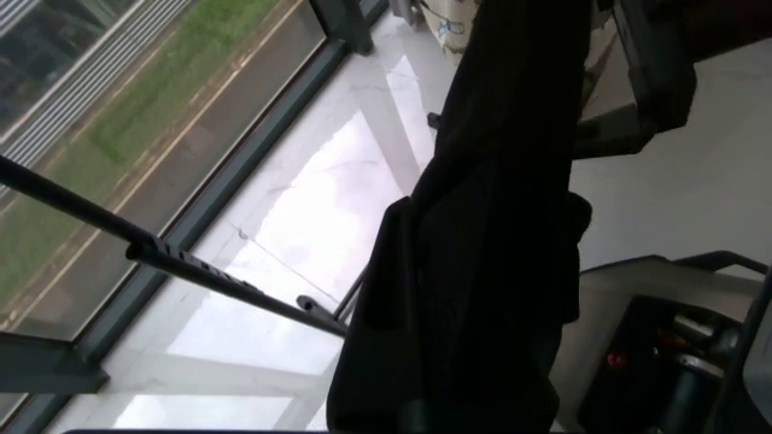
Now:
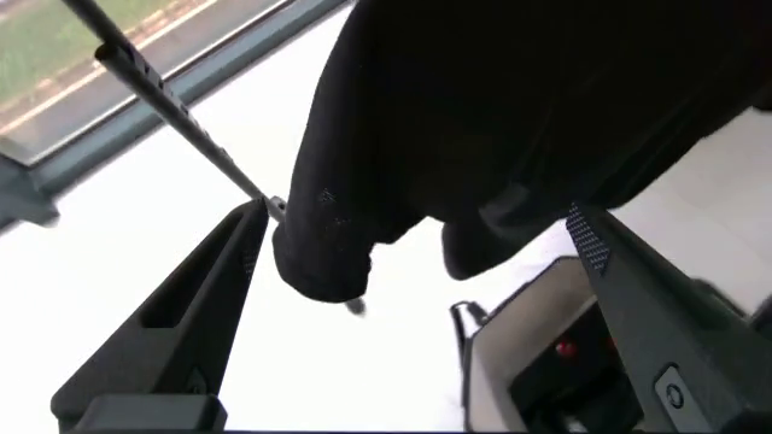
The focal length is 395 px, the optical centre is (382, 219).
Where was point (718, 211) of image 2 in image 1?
[712, 171]
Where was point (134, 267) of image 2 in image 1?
[191, 406]
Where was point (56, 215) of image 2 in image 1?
[107, 378]
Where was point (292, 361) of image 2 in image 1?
out of view
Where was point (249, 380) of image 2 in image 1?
out of view
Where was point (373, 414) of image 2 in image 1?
out of view
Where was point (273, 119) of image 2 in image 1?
[277, 225]
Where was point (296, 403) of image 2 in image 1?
out of view
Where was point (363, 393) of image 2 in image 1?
out of view
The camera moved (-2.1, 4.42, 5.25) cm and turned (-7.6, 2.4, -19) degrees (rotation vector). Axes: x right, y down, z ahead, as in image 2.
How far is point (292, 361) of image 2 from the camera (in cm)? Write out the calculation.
Match in image 1: out of view, so can't triangulate
Depth by eye ≈ 104.4 cm
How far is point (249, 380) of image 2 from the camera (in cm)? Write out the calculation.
Match in image 1: out of view, so can't triangulate
Depth by eye ≈ 103.8 cm
